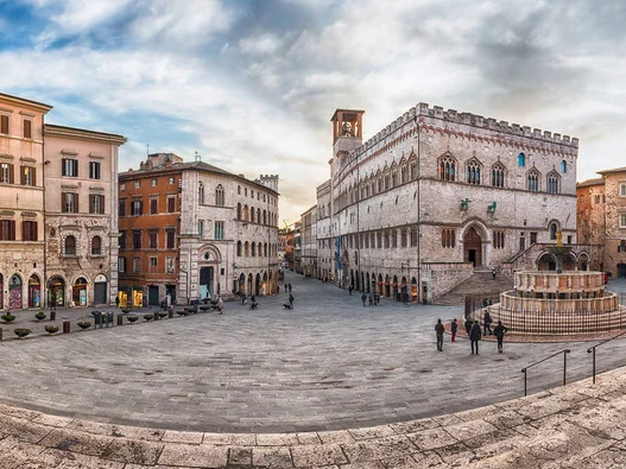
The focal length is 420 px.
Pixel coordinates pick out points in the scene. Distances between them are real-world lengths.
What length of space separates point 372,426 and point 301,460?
229 centimetres

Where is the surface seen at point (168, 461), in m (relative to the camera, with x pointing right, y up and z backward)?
(-2.99, -4.68, -8.74)

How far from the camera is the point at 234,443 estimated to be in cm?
951

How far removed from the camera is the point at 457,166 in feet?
140

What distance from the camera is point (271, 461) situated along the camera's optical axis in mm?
8694

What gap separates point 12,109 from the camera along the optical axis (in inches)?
1307

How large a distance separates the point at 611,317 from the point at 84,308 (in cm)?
3773

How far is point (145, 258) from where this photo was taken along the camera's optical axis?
41.9 metres

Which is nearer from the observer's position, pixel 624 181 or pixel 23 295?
pixel 23 295

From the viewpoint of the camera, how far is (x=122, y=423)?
10730 mm

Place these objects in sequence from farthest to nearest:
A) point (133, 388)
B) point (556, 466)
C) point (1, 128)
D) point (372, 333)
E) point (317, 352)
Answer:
point (1, 128), point (372, 333), point (317, 352), point (133, 388), point (556, 466)

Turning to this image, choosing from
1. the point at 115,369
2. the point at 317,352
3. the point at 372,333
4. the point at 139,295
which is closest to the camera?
the point at 115,369

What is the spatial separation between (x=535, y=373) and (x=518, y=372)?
0.54m

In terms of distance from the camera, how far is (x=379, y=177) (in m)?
49.6

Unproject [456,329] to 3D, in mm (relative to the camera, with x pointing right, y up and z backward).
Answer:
(7656, -5060, -22260)

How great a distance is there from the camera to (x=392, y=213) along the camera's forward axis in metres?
46.0

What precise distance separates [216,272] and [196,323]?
533 inches

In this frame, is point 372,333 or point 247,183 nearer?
point 372,333

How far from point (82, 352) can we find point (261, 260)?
101ft

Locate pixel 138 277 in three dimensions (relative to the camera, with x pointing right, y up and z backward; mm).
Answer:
(-17240, -4246, -42341)

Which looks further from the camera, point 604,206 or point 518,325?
point 604,206

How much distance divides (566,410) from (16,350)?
2177 centimetres

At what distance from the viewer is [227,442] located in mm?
9544
